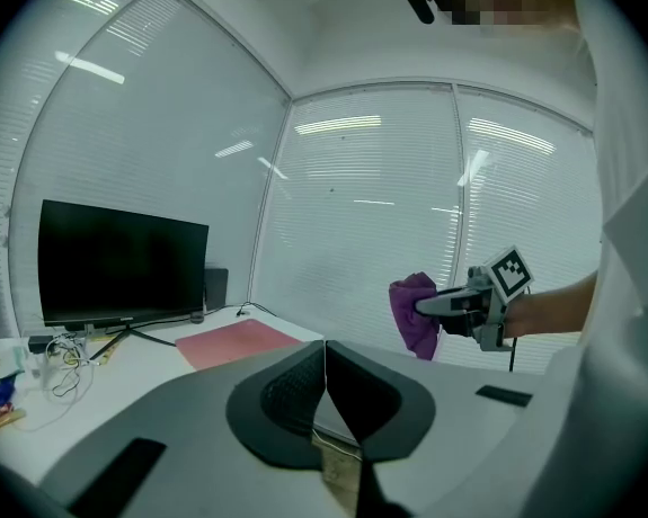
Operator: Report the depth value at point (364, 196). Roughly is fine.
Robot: 853 millimetres.
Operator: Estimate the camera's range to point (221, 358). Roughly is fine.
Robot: 509 millimetres.
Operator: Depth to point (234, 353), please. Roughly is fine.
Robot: 564 millimetres.
